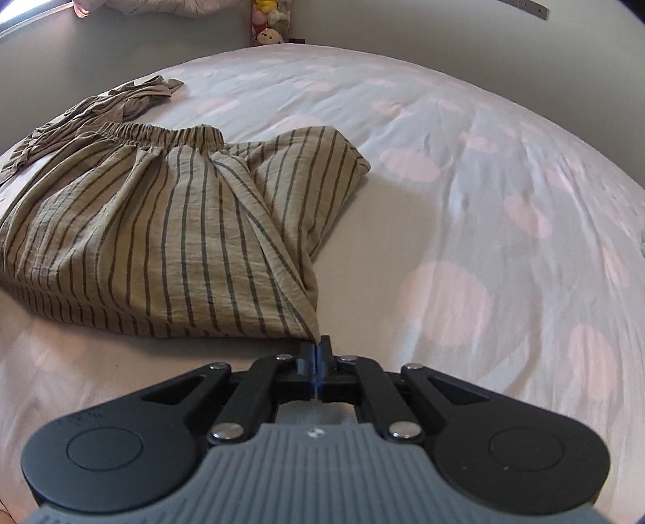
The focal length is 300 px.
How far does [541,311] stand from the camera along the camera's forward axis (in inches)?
7.46

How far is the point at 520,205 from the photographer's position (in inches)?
11.25

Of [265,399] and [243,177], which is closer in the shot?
[265,399]

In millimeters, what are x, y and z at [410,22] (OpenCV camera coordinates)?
(562, -1494, 1292)

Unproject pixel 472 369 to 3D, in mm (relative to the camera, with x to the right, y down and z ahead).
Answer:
(94, 60, 158)

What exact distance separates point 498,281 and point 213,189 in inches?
8.71

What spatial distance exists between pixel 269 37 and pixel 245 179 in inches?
83.59

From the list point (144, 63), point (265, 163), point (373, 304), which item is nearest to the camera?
point (373, 304)

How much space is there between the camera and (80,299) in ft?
0.450

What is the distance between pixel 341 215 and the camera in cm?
24.0

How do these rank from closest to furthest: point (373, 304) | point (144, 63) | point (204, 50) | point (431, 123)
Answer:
point (373, 304) < point (431, 123) < point (144, 63) < point (204, 50)

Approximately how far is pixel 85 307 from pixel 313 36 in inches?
88.60

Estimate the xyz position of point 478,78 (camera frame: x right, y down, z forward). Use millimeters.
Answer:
(954, -1132, 1323)

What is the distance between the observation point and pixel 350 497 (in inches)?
1.51

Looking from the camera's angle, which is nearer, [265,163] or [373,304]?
[373,304]

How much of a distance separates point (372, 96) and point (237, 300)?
0.478m

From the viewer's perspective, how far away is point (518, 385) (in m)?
0.150

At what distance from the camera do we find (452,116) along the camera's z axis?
18.11 inches

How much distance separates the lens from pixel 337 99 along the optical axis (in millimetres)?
433

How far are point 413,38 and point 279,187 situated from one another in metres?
1.882

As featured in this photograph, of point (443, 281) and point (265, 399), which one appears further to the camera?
point (443, 281)

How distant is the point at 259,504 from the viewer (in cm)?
3.6

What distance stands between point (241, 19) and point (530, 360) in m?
2.338
